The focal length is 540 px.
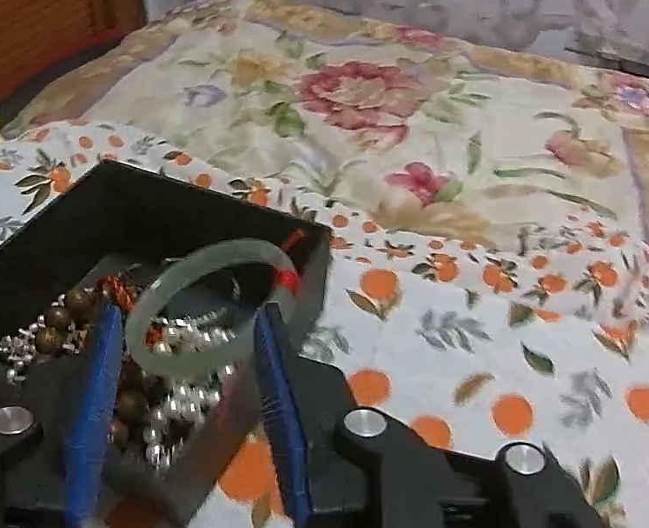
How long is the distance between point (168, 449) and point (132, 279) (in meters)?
0.107

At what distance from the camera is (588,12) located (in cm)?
163.3

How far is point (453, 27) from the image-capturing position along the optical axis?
184.1cm

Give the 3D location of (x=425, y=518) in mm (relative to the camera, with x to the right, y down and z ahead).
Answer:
(16, 36, 69)

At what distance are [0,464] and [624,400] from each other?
26.5 cm

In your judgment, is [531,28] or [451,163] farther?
[531,28]

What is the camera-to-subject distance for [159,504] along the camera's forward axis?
169 mm

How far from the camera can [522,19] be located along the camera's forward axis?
1740mm

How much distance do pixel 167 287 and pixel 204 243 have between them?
0.139 ft

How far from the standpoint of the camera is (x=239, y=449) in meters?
0.212

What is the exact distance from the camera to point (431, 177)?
82.1 cm

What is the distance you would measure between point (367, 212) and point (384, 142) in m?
0.198

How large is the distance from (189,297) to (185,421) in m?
0.082

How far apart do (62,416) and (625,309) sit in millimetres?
598

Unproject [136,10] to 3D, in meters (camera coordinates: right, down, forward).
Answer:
(-0.761, -1.072, 1.978)

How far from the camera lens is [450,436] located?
0.734 ft

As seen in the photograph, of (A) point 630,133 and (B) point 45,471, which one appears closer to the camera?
(B) point 45,471

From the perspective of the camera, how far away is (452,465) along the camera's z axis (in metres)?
0.081

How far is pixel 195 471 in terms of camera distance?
0.172 m

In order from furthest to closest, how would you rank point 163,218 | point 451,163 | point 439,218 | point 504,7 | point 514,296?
point 504,7
point 451,163
point 439,218
point 514,296
point 163,218

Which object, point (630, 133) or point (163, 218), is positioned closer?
point (163, 218)

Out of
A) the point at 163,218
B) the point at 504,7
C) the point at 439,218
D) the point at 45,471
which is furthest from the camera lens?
the point at 504,7

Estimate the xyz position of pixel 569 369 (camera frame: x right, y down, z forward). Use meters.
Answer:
(0.126, 0.055, 0.248)
